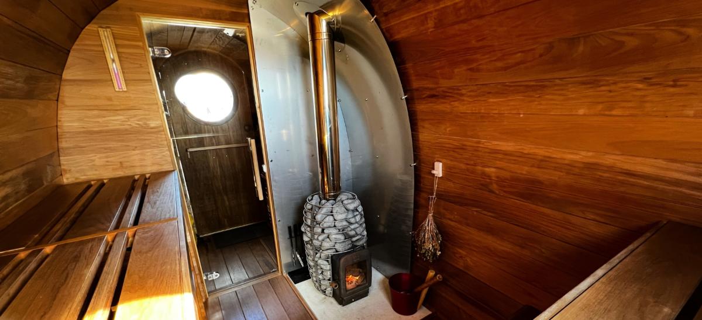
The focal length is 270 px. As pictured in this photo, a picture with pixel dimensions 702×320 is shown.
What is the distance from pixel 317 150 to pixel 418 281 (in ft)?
3.85

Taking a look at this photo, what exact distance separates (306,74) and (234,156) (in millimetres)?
1478

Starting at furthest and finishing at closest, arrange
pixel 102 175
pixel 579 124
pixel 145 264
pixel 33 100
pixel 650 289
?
pixel 102 175 > pixel 33 100 > pixel 579 124 > pixel 145 264 > pixel 650 289

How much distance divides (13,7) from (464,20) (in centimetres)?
168

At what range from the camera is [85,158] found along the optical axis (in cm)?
160

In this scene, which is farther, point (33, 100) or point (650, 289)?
point (33, 100)

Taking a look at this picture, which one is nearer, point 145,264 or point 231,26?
point 145,264

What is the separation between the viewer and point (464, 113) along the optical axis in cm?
140

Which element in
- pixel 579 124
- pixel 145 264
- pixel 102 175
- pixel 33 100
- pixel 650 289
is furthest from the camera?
pixel 102 175

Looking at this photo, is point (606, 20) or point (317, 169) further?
point (317, 169)

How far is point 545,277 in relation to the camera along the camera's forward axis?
1229mm

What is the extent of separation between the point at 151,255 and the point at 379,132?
1.44 m

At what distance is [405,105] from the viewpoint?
64.4 inches

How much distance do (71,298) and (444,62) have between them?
1634mm

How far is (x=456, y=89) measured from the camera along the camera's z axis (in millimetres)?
1406

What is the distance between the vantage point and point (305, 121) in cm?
214

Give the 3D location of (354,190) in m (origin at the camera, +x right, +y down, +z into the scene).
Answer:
(0.03, 0.27, 2.35)

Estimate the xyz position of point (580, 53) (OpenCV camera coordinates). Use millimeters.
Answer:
(824, -383, 964)

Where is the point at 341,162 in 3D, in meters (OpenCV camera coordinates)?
(-0.08, 0.02, 2.31)

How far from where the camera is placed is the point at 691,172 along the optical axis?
81 cm

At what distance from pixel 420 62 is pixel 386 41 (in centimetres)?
26

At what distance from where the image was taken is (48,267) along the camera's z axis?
81 centimetres

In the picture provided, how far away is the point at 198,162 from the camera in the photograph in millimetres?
2854
